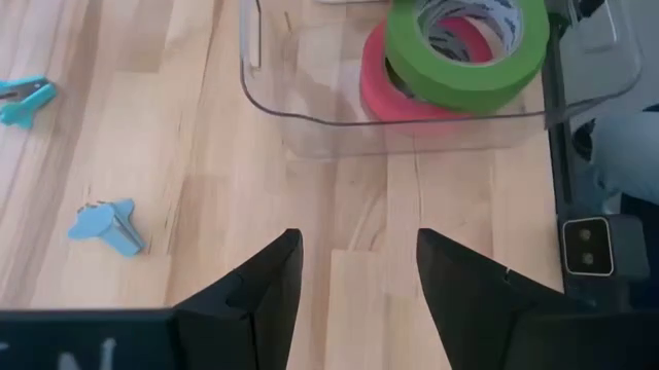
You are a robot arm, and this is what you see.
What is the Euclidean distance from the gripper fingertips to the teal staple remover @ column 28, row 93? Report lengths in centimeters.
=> 38.4cm
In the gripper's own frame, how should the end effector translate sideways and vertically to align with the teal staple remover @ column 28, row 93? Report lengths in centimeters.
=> left by 30.4cm and up by 3.3cm
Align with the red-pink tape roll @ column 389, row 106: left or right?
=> right
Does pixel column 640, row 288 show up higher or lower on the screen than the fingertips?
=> lower
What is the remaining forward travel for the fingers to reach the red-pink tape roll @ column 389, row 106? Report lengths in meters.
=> 0.208m
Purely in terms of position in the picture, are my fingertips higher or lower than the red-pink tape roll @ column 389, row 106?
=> lower
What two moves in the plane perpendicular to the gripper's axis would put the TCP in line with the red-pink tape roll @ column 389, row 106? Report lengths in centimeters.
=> right by 4.0cm and up by 2.3cm
